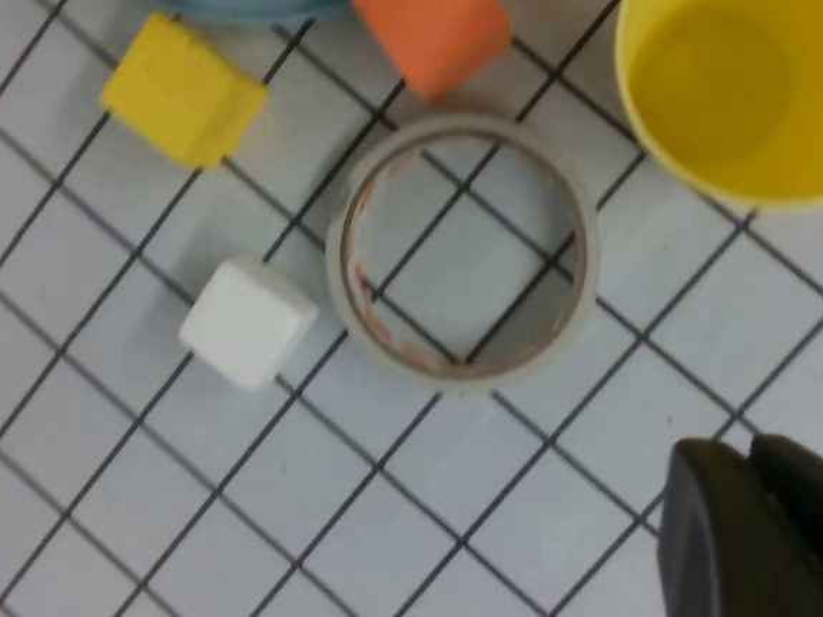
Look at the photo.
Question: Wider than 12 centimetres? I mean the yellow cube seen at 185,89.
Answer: no

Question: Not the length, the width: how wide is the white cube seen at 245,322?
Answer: 4 centimetres

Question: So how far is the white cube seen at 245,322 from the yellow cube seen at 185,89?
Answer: 8 centimetres

